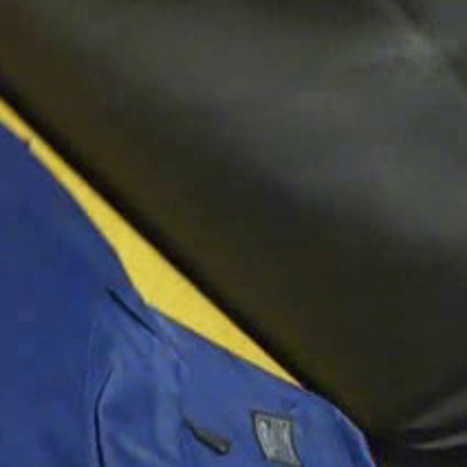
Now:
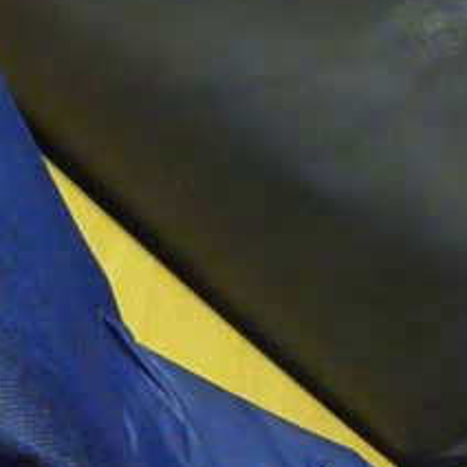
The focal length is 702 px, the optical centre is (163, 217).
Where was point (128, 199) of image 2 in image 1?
[131, 197]
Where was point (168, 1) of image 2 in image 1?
[171, 35]
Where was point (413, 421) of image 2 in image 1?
[378, 397]
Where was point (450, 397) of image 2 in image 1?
[410, 376]
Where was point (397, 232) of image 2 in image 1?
[357, 227]
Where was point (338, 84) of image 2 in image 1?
[307, 104]
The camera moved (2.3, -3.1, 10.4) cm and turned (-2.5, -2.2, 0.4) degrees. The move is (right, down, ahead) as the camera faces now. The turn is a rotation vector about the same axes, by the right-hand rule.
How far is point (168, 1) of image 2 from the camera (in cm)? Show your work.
Match in image 1: (171, 35)
Lens distortion: too large to triangulate
Depth ≈ 45.4 cm
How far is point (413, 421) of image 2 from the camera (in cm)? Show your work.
Match in image 1: (378, 397)
Lens distortion: too large to triangulate
Depth ≈ 61.4 cm
